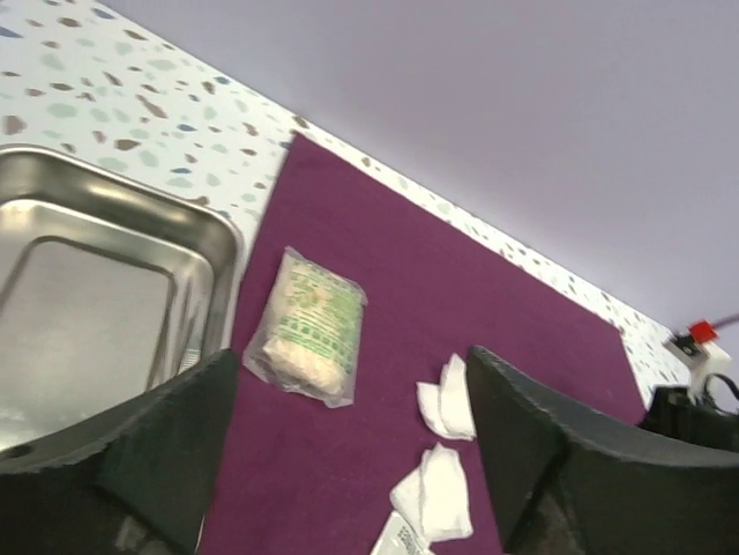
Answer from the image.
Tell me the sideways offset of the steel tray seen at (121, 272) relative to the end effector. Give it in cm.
left: 17.0
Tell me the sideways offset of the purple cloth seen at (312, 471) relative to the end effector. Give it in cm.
left: 3.7
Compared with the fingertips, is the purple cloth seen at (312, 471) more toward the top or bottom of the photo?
bottom
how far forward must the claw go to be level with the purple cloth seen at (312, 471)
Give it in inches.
1.2
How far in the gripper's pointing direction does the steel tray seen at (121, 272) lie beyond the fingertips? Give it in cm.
13.5
